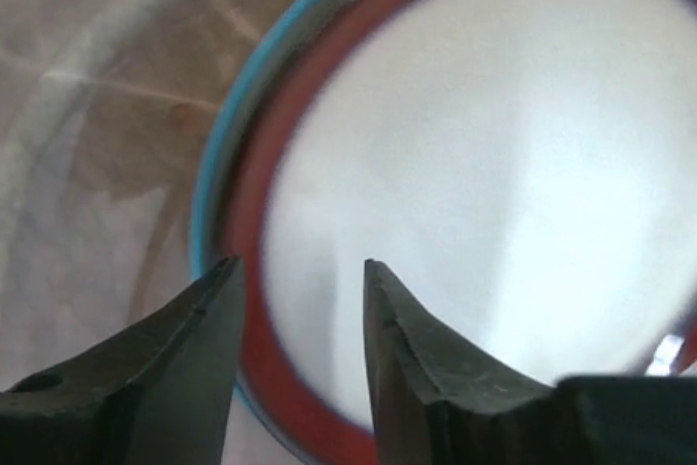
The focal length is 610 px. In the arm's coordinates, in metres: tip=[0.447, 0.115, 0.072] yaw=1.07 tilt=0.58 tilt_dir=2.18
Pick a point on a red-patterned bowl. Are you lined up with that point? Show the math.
Red-patterned bowl: pixel (512, 186)
Where the gripper would land: (277, 232)
Error right in the image ≈ 0.077 m
Error up in the image ≈ 0.005 m
Image right, in the arm's axes = (cos(yaw), sin(yaw)) = (cos(1.07), sin(1.07)) = (0.480, 0.877)
Image up, in the arm's axes = (-sin(yaw), cos(yaw)) = (-0.877, 0.480)
Move = error right × image right + error up × image up = 0.077 × (0.480, 0.877) + 0.005 × (-0.877, 0.480) = (0.033, 0.070) m
New position = tip + move = (0.447, 0.115) + (0.033, 0.070) = (0.480, 0.185) m
Length of the move = √(0.033² + 0.070²) = 0.077 m
Lined up (within 0.02 m)? 0.077 ≥ 0.02, so no
